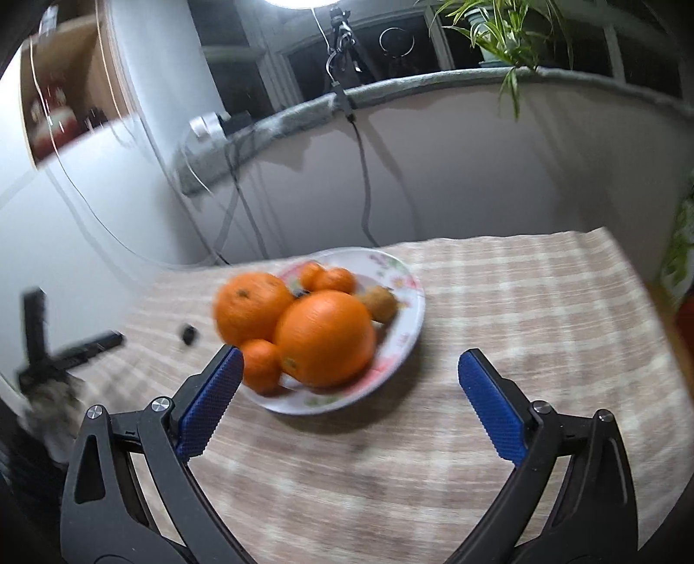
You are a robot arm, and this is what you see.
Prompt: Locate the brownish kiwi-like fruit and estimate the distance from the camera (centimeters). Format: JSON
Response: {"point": [380, 304], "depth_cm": 21.0}

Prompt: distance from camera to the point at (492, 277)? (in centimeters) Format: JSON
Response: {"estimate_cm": 24.2}

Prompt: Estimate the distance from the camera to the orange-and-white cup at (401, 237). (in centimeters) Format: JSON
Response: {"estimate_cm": null}

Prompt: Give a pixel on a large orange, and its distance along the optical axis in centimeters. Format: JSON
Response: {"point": [325, 339], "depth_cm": 16.4}

